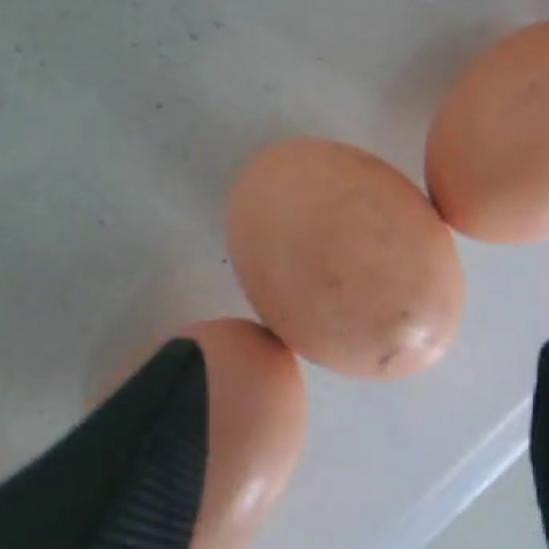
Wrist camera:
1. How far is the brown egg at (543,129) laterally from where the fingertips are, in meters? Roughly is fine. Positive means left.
-0.03
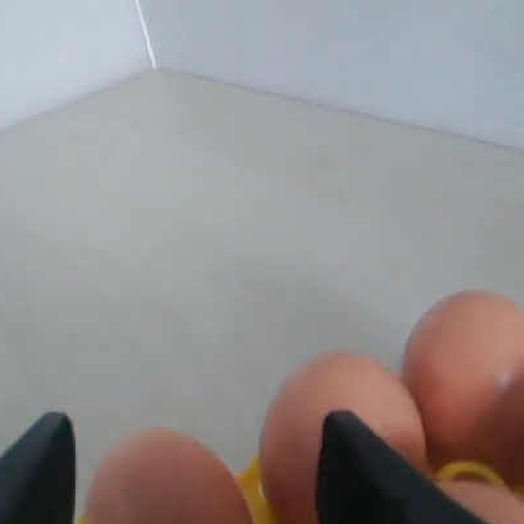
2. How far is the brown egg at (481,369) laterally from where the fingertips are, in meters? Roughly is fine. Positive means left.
-0.07
